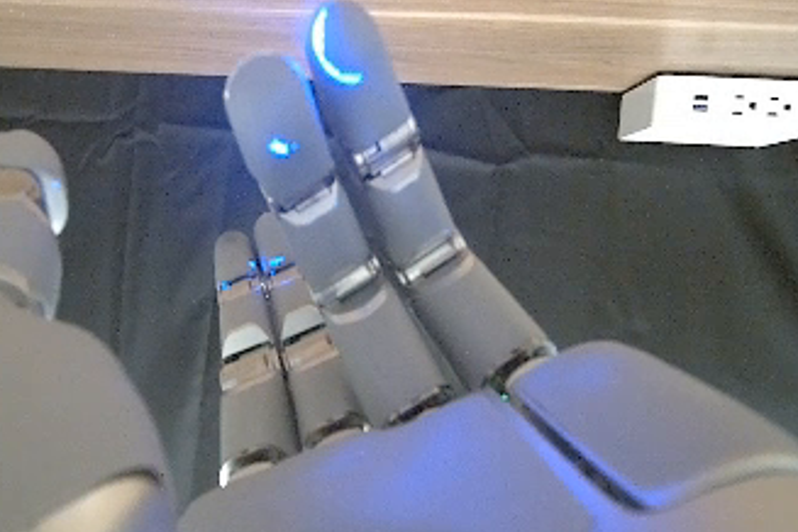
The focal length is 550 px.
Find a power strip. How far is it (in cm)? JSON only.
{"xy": [701, 111], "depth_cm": 48.9}
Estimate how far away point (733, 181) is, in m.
0.545
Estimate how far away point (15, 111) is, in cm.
60.2
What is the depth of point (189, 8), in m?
0.416
